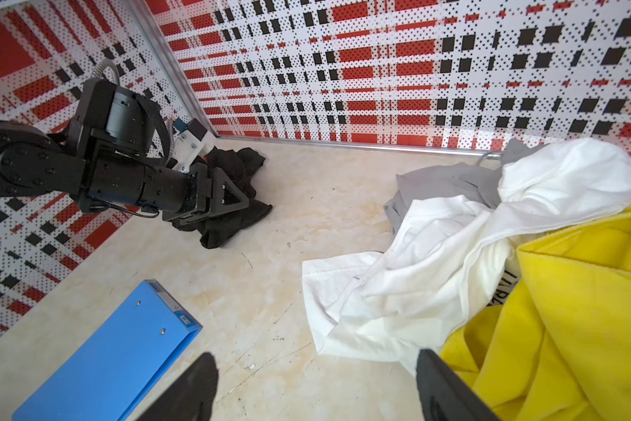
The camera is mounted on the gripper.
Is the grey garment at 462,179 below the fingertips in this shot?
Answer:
No.
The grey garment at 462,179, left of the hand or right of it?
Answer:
Right.
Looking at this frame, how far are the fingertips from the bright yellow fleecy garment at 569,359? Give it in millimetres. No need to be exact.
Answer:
196 millimetres.
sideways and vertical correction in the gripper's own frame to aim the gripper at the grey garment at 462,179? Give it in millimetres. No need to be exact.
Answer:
247 millimetres right, 51 millimetres down.
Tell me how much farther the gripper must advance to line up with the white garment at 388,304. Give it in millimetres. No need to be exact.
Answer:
136 millimetres.
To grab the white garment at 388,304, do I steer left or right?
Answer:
Right.
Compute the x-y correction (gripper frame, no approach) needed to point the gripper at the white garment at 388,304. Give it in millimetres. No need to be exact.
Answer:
72 millimetres right, 100 millimetres down.
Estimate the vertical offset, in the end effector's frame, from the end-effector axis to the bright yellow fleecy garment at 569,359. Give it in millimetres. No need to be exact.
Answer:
72 millimetres down.
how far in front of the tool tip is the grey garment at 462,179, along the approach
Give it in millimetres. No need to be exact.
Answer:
358 millimetres.
